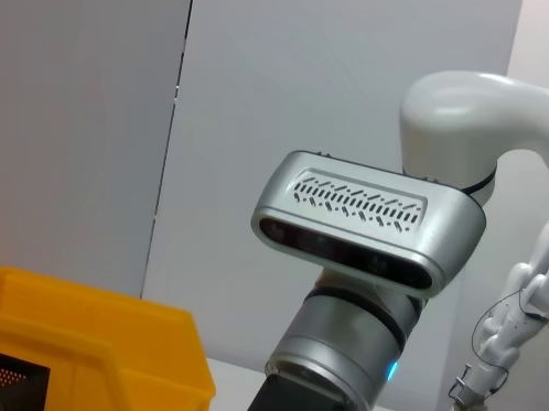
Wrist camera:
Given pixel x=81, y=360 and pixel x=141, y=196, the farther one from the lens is pixel x=141, y=196.
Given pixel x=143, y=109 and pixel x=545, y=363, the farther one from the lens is pixel x=545, y=363.
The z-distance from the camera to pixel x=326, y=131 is 86 centimeters.
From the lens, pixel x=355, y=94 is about 85 centimeters away.
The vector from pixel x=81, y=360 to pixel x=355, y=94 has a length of 53 centimeters.
